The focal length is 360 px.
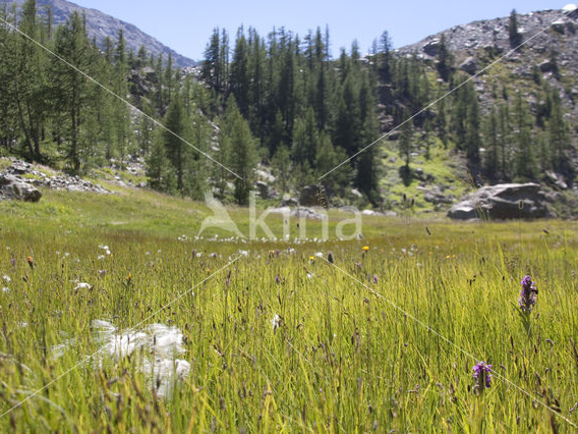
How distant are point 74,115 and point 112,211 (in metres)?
22.4

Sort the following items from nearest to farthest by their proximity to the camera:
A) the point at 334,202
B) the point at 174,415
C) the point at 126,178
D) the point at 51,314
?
1. the point at 174,415
2. the point at 51,314
3. the point at 126,178
4. the point at 334,202

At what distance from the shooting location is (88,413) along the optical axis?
1134 mm

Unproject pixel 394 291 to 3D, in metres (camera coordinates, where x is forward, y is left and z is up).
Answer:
(2.93, -0.84, -0.60)

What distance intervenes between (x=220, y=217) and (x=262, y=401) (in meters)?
27.1

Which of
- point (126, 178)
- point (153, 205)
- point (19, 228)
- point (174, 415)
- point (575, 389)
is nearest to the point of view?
point (174, 415)

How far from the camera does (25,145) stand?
36702 millimetres

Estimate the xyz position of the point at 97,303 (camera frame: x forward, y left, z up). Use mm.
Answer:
(2517, 1344, -601)

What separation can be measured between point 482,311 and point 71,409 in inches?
94.0

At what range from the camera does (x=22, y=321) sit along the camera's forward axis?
2165mm

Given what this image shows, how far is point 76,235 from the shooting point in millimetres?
10347

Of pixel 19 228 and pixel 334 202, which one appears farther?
pixel 334 202

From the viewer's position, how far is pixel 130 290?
311 centimetres

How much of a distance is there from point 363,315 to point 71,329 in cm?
176

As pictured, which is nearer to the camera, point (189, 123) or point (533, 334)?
point (533, 334)

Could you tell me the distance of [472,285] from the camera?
3045mm

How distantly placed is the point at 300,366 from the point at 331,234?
849 inches

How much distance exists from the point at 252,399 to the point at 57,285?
2372mm

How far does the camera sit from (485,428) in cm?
130

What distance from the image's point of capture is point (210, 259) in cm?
535

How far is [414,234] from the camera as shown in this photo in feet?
61.4

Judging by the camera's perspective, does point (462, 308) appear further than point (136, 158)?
No

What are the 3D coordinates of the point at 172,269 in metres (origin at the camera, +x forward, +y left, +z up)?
(4.36, 1.41, -0.63)
